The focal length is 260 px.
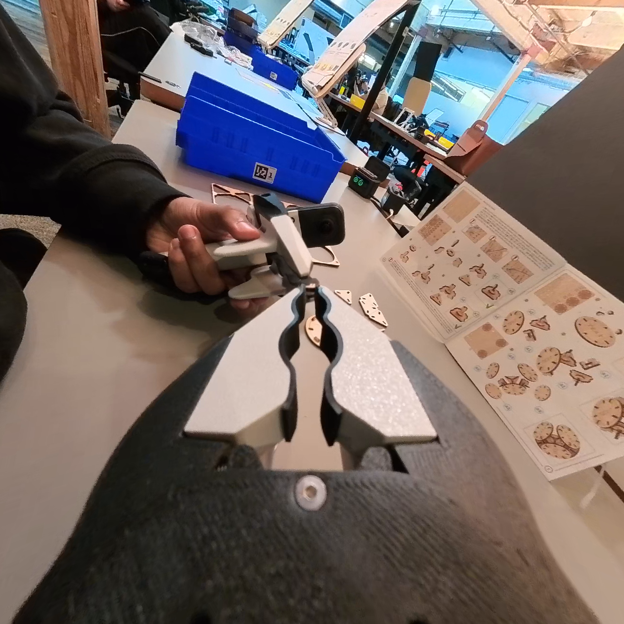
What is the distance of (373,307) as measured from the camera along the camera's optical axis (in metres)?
0.374

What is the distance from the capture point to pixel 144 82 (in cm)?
58.4

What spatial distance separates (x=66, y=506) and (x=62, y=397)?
0.064 m

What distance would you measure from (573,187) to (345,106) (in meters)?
4.469

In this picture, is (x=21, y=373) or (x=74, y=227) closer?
(x=21, y=373)

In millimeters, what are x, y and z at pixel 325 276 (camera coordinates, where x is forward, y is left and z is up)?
(385, -19, 52)

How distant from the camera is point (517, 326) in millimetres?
330

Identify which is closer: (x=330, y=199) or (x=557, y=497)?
(x=557, y=497)

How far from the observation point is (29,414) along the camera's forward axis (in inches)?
6.16

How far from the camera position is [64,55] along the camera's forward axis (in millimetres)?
1247

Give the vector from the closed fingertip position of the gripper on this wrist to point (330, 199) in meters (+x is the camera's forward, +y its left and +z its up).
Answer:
(0.470, -0.044, 0.253)

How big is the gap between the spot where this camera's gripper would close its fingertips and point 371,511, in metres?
0.117

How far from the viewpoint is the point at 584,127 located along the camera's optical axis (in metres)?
0.356

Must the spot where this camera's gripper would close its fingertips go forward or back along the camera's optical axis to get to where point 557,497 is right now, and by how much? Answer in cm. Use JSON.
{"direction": "forward", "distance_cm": 11.8}

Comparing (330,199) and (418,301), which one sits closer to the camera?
(418,301)

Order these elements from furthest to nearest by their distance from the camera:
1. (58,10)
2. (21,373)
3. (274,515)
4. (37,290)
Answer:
(58,10) → (37,290) → (21,373) → (274,515)

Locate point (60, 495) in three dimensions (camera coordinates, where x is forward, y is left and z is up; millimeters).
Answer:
(140, 134, -98)

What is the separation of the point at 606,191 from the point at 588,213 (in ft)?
0.099

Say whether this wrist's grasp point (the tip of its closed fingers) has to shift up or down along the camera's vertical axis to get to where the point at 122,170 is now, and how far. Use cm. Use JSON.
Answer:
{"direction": "up", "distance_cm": 12.1}

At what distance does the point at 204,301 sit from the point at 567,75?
7745 mm

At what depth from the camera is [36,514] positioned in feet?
0.433

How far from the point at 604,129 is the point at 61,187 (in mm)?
632

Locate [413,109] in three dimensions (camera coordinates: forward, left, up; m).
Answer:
(2.405, -0.930, 1.862)

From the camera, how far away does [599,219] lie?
0.319m

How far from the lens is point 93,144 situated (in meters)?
0.257

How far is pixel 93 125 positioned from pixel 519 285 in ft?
7.096

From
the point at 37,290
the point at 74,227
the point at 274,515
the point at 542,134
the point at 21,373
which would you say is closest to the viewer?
the point at 274,515
